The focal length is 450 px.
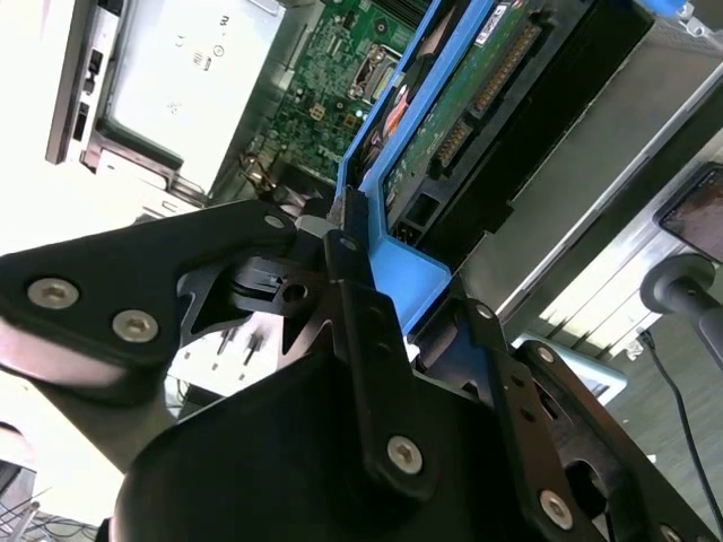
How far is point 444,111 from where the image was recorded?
0.436 feet

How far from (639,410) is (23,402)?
223.9 centimetres

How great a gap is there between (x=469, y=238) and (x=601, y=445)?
62 millimetres

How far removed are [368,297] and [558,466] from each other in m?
0.05

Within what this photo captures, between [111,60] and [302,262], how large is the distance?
9.33 inches

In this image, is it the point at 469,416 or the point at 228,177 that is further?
the point at 228,177

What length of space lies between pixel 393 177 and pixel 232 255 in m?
0.08

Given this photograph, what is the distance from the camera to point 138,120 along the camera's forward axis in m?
0.29

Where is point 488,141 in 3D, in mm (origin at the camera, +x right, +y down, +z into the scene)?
(34, -34, 119)

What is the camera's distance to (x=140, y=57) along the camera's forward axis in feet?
0.88

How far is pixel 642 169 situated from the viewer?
28.4cm

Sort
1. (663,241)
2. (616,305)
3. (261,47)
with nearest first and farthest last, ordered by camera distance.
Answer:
1. (261,47)
2. (663,241)
3. (616,305)

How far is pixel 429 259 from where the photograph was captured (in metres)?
0.13

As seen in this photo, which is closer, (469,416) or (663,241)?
(469,416)

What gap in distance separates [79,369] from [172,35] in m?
0.26

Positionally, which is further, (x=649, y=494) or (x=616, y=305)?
(x=616, y=305)

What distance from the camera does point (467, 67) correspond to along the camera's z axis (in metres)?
0.13

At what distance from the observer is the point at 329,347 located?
88mm

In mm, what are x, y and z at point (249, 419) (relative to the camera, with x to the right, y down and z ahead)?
(-16, 22, 65)

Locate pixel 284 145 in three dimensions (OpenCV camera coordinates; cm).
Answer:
(-7.4, -12.0, 43.6)

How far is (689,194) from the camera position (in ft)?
1.49

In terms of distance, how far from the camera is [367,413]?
0.07 meters

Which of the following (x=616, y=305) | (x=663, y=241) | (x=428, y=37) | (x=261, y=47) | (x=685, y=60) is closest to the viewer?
(x=428, y=37)
